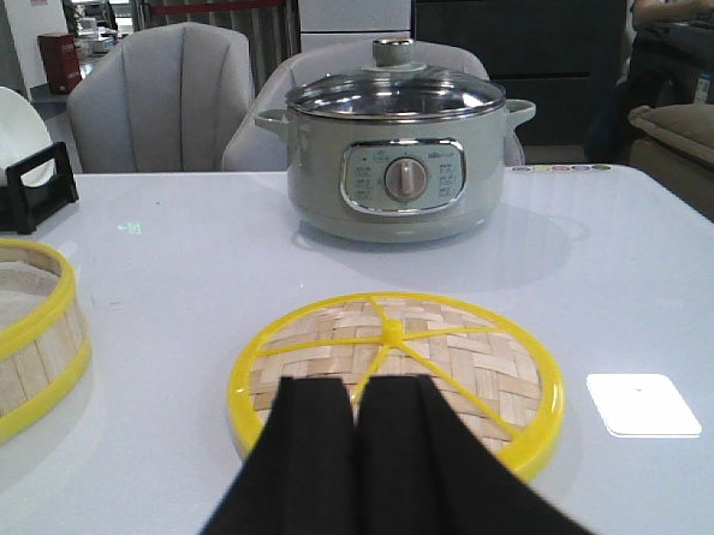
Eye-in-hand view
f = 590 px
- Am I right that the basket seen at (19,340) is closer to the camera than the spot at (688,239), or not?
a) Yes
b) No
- a
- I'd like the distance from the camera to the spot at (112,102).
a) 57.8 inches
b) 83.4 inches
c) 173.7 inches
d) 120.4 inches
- a
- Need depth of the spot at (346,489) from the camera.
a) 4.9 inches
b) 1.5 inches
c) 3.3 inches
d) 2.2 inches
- c
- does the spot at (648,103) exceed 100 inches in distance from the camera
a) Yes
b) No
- b
